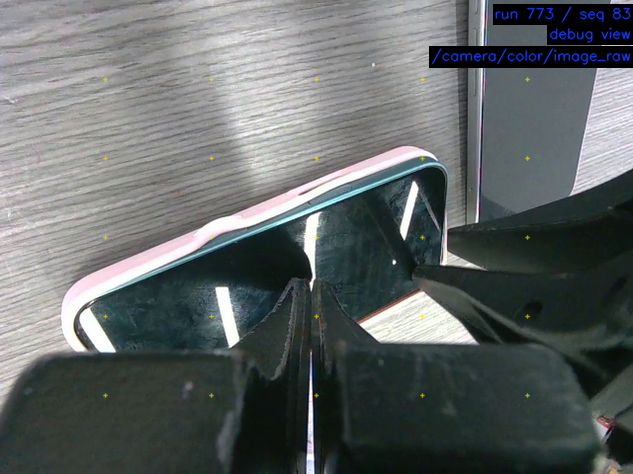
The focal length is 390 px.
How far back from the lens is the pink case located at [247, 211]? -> Around 14.1 centimeters.
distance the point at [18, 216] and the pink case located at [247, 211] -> That's roughly 6.9 centimeters.
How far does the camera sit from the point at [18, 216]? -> That's 11.4 centimeters.
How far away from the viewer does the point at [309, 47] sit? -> Looks like 12.9 centimeters.
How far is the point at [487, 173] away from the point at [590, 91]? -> roughly 7.3 centimeters
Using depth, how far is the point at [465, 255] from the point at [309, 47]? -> My estimate is 11.7 centimeters.
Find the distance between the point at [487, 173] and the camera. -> Approximately 18.9 centimeters.
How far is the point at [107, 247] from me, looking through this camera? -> 12.9 centimeters, roughly.
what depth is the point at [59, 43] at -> Maybe 10.1 centimeters.
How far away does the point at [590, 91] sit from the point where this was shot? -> About 19.8 centimeters from the camera.
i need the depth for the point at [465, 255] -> It's 18.5 centimeters away.
